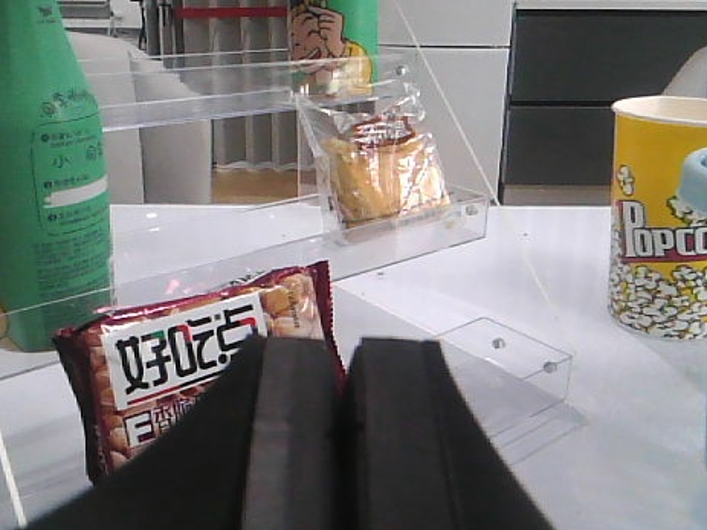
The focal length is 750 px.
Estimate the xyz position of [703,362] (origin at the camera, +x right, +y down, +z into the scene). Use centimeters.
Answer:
(26.0, 7.2, 56.9)

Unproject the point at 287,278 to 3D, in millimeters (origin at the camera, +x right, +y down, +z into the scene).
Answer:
(-34, 7, 388)

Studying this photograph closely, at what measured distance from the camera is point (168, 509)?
0.074 meters

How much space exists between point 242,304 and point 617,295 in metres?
0.376

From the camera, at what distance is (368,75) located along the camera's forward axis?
1.710 feet

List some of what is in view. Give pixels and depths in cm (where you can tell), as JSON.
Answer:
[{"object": "dark brown snack bag", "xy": [184, 355], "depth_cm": 35.0}, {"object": "bread", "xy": [380, 171], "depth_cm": 49.0}, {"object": "popcorn cup", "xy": [686, 217]}]

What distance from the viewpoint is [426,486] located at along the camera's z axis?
81mm

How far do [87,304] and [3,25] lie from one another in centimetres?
13.1

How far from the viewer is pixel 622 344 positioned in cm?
59.9

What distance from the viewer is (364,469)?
0.083m

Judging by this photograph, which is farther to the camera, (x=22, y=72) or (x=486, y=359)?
(x=486, y=359)

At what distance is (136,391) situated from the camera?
0.336m

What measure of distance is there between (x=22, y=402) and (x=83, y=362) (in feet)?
0.720

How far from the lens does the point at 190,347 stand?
1.153 ft

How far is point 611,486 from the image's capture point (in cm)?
43.6

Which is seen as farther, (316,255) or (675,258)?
(675,258)
